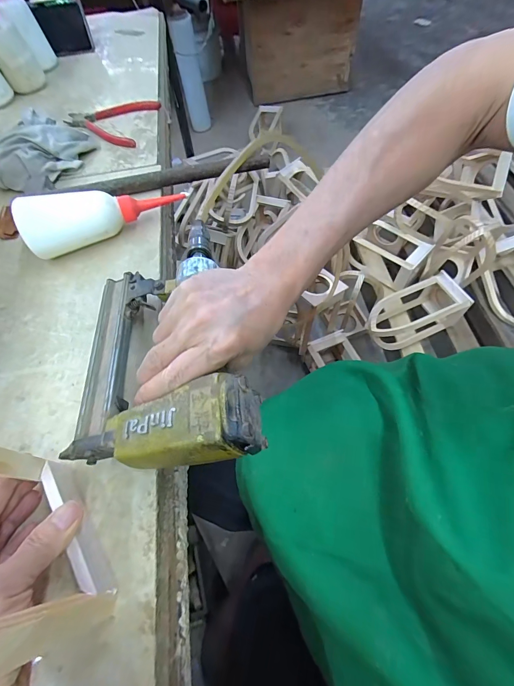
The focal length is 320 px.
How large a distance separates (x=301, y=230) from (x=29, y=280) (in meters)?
0.317

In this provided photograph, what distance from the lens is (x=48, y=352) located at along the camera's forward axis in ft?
1.041

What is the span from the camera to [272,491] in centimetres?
32.0

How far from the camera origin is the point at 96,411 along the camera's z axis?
0.251m

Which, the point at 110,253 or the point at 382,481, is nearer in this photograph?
the point at 382,481

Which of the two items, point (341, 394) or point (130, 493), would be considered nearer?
point (130, 493)

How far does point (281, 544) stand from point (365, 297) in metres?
0.984

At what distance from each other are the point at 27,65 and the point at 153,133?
0.292 m

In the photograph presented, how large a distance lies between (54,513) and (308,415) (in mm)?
239

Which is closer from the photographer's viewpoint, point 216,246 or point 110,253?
point 110,253

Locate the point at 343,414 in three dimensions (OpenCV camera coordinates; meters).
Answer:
(0.093, 0.077, 0.348)

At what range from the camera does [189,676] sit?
0.765ft

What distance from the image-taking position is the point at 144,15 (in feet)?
2.306

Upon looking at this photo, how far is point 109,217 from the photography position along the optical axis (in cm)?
36.2

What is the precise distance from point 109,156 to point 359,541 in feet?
1.933

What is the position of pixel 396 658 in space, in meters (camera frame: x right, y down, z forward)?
(0.109, 0.247, 0.255)

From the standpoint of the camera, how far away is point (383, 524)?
0.312m

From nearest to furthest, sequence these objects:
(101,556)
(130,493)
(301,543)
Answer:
(101,556)
(130,493)
(301,543)

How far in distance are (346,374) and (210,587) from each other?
0.806m

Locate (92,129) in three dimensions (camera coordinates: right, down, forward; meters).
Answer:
(-0.263, -0.340, 0.508)

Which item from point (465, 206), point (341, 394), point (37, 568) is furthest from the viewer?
point (465, 206)

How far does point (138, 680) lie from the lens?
0.199 meters

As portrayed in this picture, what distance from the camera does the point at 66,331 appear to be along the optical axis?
32.8cm
